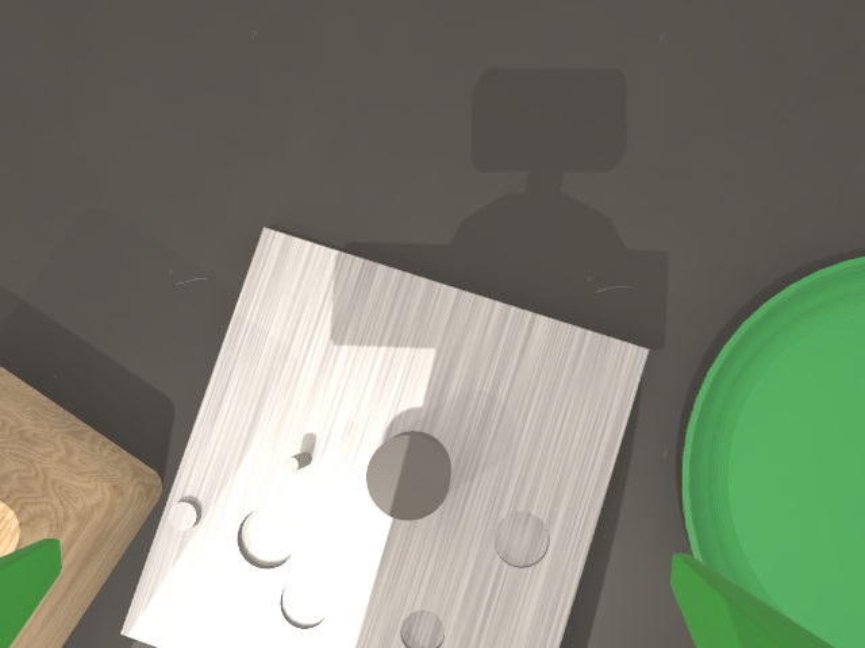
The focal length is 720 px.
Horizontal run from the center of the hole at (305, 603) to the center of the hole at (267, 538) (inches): 1.3
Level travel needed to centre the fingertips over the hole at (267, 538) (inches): 3.1
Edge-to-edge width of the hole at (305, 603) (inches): 0.9
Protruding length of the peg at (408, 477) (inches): 1.3
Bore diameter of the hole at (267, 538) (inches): 1.1
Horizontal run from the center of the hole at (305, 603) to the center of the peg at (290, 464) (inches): 2.5
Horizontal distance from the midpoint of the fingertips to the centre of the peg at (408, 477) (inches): 0.3
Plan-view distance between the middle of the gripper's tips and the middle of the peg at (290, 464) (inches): 2.1
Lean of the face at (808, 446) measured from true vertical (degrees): 90
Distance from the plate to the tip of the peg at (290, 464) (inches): 1.1
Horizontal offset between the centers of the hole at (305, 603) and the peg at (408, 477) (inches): 3.0
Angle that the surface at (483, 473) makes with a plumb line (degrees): 90
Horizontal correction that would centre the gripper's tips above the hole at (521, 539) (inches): 2.2
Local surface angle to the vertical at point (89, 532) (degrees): 0
